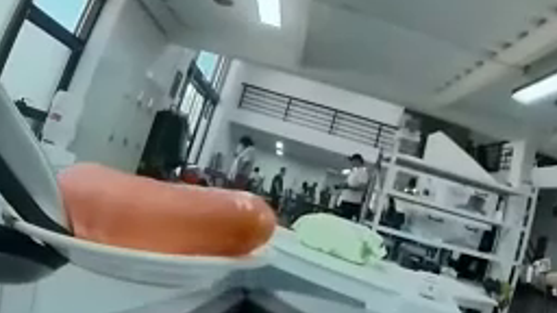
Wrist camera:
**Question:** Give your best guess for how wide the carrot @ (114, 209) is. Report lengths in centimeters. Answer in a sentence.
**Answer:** To grasp the carrot @ (114, 209), the gripper must open about 2 cm.

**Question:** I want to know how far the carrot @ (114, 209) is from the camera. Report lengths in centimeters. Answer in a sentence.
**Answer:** In camera coordinates, the carrot @ (114, 209) has a depth of 11 cm.

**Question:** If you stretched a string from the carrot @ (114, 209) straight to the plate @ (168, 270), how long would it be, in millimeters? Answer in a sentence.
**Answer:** The 3D distance between the carrot @ (114, 209) and the plate @ (168, 270) comes to 29 mm.

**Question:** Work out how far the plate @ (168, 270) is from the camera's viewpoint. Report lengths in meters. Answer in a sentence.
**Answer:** The plate @ (168, 270) sits 0.10 m from the camera.

